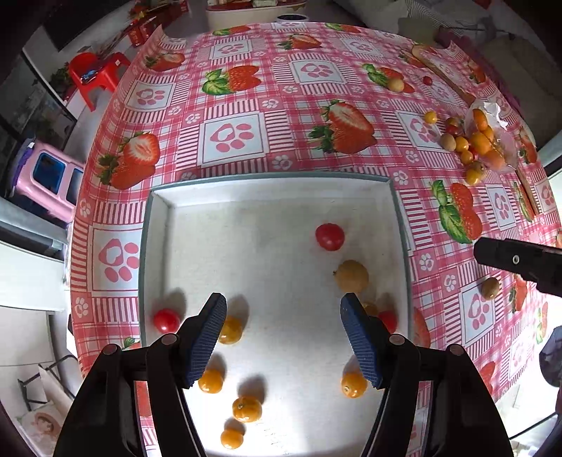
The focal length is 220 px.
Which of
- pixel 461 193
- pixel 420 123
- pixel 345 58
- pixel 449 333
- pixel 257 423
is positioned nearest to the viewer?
pixel 257 423

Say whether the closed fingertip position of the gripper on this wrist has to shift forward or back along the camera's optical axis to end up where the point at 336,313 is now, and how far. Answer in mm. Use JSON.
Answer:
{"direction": "forward", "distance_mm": 36}

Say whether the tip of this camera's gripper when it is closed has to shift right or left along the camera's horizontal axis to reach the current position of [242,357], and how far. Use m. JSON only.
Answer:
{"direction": "left", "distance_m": 0.032}

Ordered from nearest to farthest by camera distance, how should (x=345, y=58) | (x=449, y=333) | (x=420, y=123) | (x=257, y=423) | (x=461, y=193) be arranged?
(x=257, y=423) → (x=449, y=333) → (x=461, y=193) → (x=420, y=123) → (x=345, y=58)

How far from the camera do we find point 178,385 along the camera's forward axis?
0.05 meters

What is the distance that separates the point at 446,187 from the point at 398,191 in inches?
3.11

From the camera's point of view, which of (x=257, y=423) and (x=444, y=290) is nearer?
(x=257, y=423)

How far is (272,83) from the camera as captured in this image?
237mm

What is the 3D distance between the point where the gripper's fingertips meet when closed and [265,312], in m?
0.04

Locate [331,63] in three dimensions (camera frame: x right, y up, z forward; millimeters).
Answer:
(77, 280, 253)

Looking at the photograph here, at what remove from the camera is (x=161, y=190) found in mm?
161

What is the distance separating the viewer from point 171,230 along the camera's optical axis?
0.18 metres

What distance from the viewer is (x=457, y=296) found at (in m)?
0.17

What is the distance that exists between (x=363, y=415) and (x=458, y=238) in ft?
0.69

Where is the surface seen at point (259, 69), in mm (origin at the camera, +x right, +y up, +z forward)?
(-35, 251, 247)

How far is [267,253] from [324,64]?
301mm

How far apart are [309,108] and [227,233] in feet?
0.58

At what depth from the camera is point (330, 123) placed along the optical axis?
218 mm

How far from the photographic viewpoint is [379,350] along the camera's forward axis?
0.07m

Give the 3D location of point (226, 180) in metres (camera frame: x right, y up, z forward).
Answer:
(-0.044, 0.047, 0.163)

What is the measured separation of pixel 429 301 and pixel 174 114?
1.202ft

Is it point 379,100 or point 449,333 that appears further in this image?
point 379,100

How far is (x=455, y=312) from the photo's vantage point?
16.7 cm

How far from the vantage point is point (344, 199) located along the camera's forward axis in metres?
0.19

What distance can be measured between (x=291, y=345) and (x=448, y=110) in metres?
0.42

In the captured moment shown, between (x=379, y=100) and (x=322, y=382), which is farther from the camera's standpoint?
(x=379, y=100)

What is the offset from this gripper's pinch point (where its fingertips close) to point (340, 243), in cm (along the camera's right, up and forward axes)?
(4.6, 3.2, 3.7)
